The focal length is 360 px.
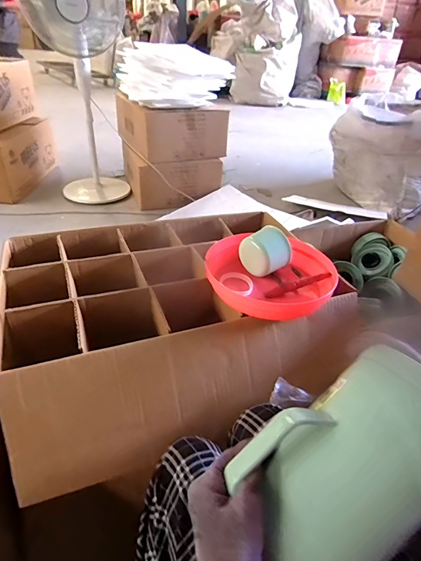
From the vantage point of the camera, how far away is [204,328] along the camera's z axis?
558 mm

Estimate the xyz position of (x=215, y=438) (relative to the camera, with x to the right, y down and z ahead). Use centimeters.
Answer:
(0.8, 25.5, 58.2)

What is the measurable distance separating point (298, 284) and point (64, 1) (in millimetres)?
1708

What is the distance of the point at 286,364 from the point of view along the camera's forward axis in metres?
0.634

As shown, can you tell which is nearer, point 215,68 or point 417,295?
point 417,295

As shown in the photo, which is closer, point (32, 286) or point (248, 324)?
point (248, 324)

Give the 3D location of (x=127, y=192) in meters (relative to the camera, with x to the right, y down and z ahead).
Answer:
(-0.522, -0.548, 2.262)

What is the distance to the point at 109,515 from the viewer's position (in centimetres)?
70.0

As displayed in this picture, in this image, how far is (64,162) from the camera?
8.536ft

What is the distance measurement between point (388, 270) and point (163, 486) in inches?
42.81

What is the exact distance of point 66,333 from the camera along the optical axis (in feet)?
1.965

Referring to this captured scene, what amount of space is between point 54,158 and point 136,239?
204.9 centimetres

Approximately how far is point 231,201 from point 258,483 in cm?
200.5

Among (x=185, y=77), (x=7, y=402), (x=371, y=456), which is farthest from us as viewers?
(x=185, y=77)

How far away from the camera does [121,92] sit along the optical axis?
2136 millimetres

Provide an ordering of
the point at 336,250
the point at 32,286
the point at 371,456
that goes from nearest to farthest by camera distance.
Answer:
the point at 371,456 → the point at 32,286 → the point at 336,250

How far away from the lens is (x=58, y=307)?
590 mm

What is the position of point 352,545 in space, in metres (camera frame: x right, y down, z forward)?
(0.123, 0.228, 0.312)

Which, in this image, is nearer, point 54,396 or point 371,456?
point 371,456

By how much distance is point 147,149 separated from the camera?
1.974m

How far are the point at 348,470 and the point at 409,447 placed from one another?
0.056 metres

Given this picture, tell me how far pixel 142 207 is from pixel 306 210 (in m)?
1.020

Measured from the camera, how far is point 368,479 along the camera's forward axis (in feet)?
1.047
